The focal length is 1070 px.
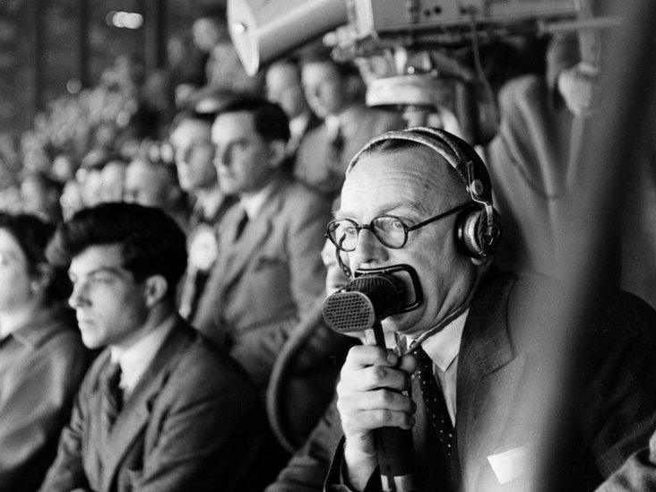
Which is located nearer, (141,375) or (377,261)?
(377,261)

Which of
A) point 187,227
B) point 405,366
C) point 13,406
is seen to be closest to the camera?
point 405,366

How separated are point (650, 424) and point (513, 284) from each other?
0.26m

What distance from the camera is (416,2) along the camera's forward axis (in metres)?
1.84

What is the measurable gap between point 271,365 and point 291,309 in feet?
0.57

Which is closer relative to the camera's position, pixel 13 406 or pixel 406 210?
pixel 406 210

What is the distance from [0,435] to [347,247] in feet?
4.69

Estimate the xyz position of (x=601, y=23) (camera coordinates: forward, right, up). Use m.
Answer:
(1.64, 0.42, 0.34)

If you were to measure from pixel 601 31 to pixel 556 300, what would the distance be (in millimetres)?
442

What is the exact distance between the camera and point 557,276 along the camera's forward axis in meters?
1.50

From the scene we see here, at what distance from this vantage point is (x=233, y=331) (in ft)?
8.90

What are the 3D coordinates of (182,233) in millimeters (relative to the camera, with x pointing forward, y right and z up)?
(2460, -333, 29)

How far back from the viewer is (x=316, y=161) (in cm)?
348

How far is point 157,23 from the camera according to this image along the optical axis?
755cm

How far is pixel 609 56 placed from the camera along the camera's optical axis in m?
1.50

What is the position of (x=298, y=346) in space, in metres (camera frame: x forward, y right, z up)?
(2.31, -0.06, -0.22)

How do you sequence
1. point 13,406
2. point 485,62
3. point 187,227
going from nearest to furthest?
point 485,62, point 13,406, point 187,227

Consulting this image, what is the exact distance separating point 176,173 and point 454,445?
2.53 m

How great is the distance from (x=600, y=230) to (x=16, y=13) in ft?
35.4

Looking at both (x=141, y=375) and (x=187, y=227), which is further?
(x=187, y=227)

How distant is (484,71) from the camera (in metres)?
1.99

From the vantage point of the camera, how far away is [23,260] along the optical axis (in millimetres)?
2859

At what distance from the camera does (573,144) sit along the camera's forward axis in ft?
5.24
